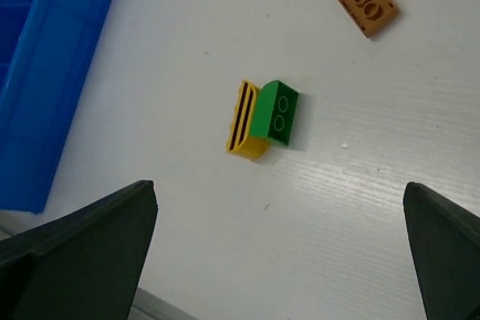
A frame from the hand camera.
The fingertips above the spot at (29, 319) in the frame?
Yes

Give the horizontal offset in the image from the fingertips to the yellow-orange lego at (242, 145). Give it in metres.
0.037 metres left

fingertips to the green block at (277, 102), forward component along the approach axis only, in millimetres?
Roughly 162 millimetres

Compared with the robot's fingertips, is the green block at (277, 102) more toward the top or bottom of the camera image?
Top

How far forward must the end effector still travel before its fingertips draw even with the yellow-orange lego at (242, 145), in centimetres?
Roughly 13.8 centimetres

